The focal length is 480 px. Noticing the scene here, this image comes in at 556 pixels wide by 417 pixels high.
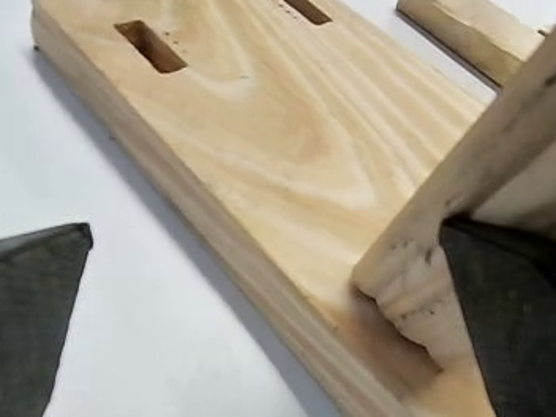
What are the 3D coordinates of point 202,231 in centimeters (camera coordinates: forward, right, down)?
(16.5, -2.6, 0.8)

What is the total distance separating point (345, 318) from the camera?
138mm

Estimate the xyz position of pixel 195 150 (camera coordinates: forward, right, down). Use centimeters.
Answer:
(16.2, -2.9, -2.0)

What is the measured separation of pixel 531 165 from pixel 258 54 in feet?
0.48

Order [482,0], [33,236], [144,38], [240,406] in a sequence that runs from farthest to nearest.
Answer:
[482,0]
[144,38]
[240,406]
[33,236]

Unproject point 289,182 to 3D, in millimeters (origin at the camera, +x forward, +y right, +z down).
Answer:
(164, 4, -9)

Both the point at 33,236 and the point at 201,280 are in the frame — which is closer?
the point at 33,236

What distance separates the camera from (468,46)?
1.001 feet

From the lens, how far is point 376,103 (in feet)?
0.68

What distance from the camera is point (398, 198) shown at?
0.17 m

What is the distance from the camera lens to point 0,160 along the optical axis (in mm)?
170

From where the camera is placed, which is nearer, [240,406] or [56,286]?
[56,286]

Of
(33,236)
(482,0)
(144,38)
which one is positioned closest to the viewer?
(33,236)

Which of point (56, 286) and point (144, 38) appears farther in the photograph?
point (144, 38)

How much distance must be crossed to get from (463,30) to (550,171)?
256 millimetres

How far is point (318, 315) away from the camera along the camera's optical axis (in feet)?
0.45

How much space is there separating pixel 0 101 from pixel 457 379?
0.635 feet

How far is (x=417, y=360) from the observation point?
13.6 centimetres

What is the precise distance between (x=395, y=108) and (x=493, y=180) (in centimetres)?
13.0

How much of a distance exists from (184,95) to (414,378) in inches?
4.83

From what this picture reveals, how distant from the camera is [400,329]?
0.455 ft

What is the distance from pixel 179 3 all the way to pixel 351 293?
15.2 cm

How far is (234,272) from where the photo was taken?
0.527 feet
